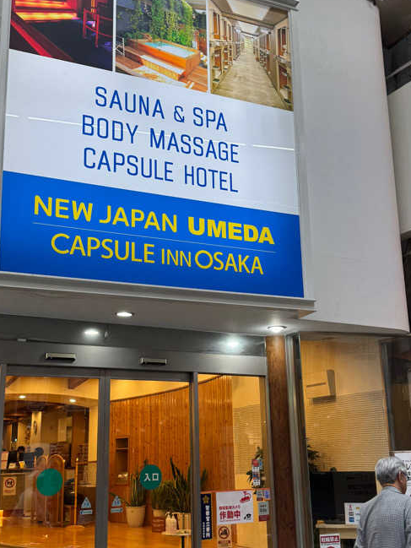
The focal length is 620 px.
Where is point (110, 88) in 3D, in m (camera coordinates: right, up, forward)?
(-0.79, 1.54, 5.28)

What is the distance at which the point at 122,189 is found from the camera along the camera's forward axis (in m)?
5.09

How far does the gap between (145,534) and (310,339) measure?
8.32 feet

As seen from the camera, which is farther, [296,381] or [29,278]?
[296,381]

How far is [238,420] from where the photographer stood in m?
6.27

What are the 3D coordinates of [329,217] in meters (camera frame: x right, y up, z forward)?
(1.22, 0.55, 6.16)

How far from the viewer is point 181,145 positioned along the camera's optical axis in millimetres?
5471

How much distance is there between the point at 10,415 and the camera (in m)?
5.23

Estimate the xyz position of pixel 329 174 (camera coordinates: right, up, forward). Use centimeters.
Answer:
(124, 99, 630)

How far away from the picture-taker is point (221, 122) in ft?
18.8

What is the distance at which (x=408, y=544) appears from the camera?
3603 millimetres

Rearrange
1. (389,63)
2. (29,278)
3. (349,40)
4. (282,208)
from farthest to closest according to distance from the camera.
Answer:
(389,63), (349,40), (282,208), (29,278)

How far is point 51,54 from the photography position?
5094 mm

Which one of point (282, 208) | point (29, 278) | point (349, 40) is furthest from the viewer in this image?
point (349, 40)

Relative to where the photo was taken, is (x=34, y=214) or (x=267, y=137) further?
(x=267, y=137)

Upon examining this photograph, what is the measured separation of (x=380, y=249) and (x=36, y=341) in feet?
11.6

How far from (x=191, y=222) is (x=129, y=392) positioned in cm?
175

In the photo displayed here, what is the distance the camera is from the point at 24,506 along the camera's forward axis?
511 cm

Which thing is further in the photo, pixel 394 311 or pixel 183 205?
pixel 394 311

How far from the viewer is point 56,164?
490cm

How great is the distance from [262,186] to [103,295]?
187cm

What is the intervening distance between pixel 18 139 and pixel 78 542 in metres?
3.40

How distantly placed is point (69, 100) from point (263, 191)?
1863 mm
